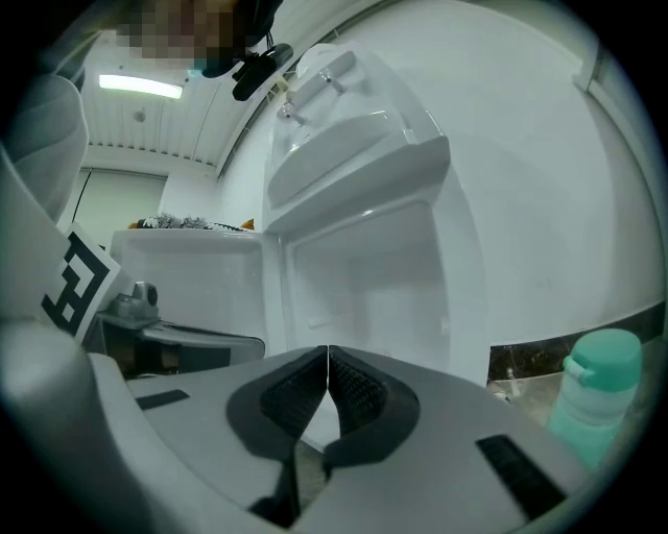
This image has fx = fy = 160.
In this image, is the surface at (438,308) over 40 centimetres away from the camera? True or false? False
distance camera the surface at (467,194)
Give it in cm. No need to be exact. The camera is 11 centimetres from the surface at (467,194).
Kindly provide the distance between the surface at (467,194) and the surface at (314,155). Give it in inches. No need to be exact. Around 6 inches.
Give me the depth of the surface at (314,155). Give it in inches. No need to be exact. It's 6 inches away.
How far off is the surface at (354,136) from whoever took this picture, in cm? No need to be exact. 13 centimetres or so.
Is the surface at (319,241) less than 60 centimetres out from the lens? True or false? True
